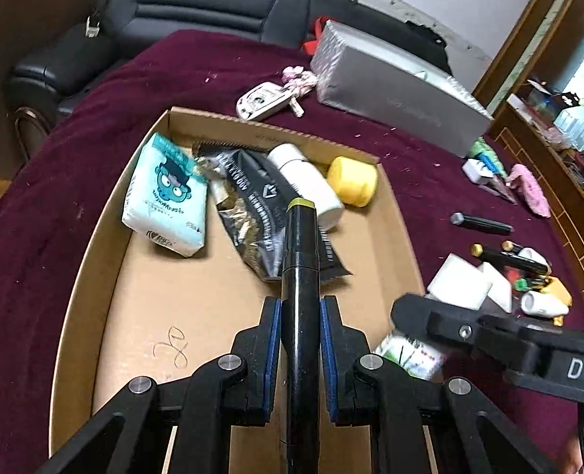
(1) is pixel column 410, row 77 more distant from the lens than the black marker at pixel column 301, row 272
Yes or no?
Solution: yes
(2) is the cardboard box at pixel column 137, row 291 more distant from the lens than pixel column 115, row 346
Yes or no?
Solution: yes
(3) is the silver box at pixel column 391, row 81 more distant from the lens than the white block at pixel column 459, row 282
Yes or no?
Solution: yes
(4) is the black foil pouch at pixel column 256, row 215 more distant from the lens than the black sofa at pixel column 200, row 10
Yes or no?
Solution: no
(5) is the yellow jar at pixel column 353, row 180 more distant from the lens than the key fob at pixel column 259, row 100
Yes or no?
Solution: no
(6) is the tissue pack at pixel column 166, row 200 more distant from the lens than the white bottle at pixel column 310, row 181
Yes or no?
Solution: no
(7) Depth reading at pixel column 97, row 276? Measure in millimeters. Just the number.
Solution: 132
